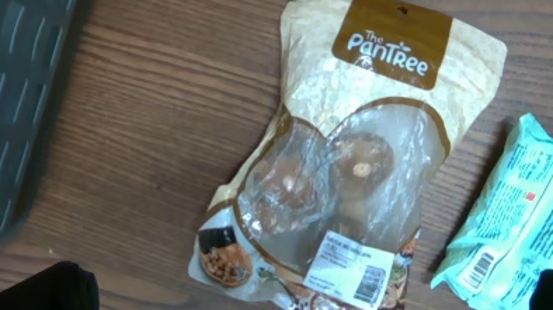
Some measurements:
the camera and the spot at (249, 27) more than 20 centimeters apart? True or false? True
